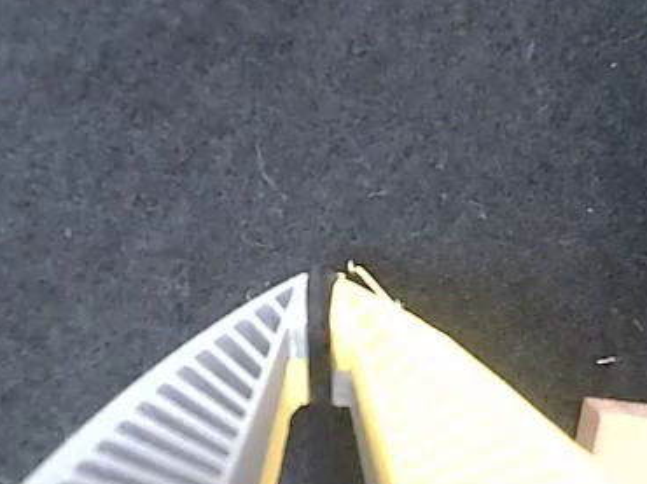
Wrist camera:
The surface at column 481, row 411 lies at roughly 10 centimetres from the camera.
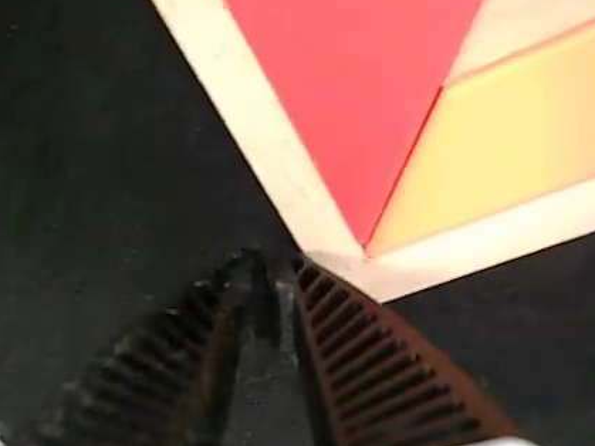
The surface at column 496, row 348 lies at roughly 14 centimetres from the camera.
